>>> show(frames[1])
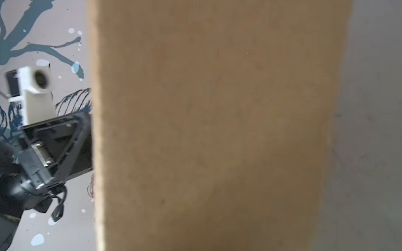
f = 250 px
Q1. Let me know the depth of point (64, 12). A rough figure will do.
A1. 70 centimetres

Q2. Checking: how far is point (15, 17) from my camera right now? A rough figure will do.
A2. 66 centimetres

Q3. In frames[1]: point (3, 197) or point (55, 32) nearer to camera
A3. point (3, 197)

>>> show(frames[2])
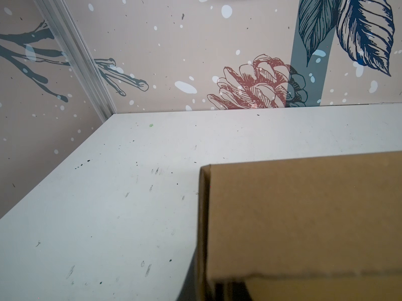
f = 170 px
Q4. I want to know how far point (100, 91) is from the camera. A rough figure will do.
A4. 54 centimetres

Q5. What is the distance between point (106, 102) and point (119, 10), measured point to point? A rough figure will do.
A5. 24 centimetres

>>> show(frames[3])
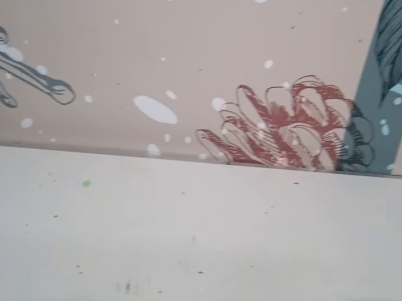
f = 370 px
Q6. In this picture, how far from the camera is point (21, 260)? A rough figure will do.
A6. 36 centimetres

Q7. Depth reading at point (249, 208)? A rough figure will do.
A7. 45 centimetres

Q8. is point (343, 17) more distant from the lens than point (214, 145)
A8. no

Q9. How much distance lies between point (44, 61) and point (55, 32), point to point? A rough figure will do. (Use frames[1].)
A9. 8 centimetres

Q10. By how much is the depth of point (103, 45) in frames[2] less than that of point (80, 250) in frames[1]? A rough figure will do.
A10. 26 centimetres

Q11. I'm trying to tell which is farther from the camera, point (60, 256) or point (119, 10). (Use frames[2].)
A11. point (119, 10)

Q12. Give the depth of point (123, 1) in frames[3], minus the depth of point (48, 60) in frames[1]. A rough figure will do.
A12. -20 centimetres

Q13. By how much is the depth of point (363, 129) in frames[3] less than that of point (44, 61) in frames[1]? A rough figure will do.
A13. 13 centimetres

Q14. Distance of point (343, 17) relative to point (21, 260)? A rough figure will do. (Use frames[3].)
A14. 46 centimetres

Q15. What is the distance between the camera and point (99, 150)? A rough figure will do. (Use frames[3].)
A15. 57 centimetres

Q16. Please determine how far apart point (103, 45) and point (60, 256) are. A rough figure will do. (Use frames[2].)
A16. 46 centimetres

